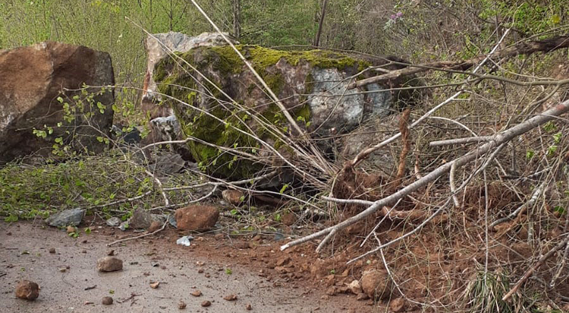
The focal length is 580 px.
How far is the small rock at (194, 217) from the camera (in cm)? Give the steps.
Endpoints: (174, 217), (219, 217)
Real size ≈ 34.8 cm
Size in pixels = 219 - 174 = 45 px
Distance = focal length * real size / size in pixels = 580 * 34.8 / 45 = 448.5 cm
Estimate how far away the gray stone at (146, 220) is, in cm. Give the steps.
Endpoints: (131, 214), (161, 226)
Real size ≈ 25.2 cm
Size in pixels = sqrt((161 - 131)^2 + (226 - 214)^2) = 32 px
Distance = focal length * real size / size in pixels = 580 * 25.2 / 32 = 456.8 cm
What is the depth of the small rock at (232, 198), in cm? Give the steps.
Endpoints: (221, 194), (244, 199)
Real size ≈ 21.8 cm
Size in pixels = sqrt((244 - 221)^2 + (199 - 194)^2) = 24 px
Distance = focal length * real size / size in pixels = 580 * 21.8 / 24 = 526.8 cm
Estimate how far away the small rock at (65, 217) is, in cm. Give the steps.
Endpoints: (45, 220), (84, 216)
Real size ≈ 31.1 cm
Size in pixels = sqrt((84 - 45)^2 + (220 - 216)^2) = 39 px
Distance = focal length * real size / size in pixels = 580 * 31.1 / 39 = 462.5 cm
